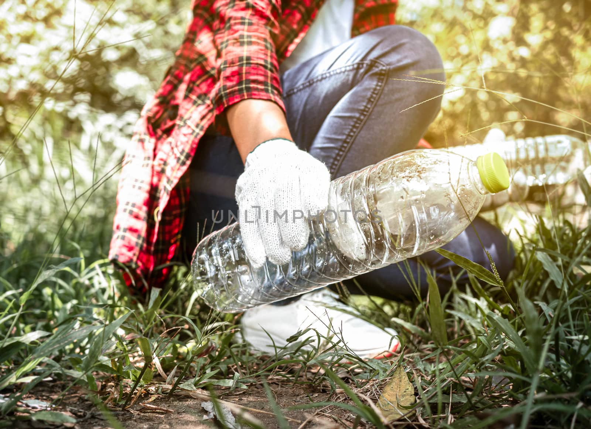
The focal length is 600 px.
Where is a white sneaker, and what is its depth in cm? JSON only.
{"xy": [319, 321], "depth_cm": 66.6}
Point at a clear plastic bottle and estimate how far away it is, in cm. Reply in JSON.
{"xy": [362, 242], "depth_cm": 65.2}
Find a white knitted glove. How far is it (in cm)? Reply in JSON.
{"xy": [278, 200], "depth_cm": 55.8}
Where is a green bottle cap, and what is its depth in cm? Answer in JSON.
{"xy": [493, 172], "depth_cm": 51.0}
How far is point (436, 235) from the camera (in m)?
0.635
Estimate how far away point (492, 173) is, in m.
0.510
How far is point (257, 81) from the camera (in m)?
0.652
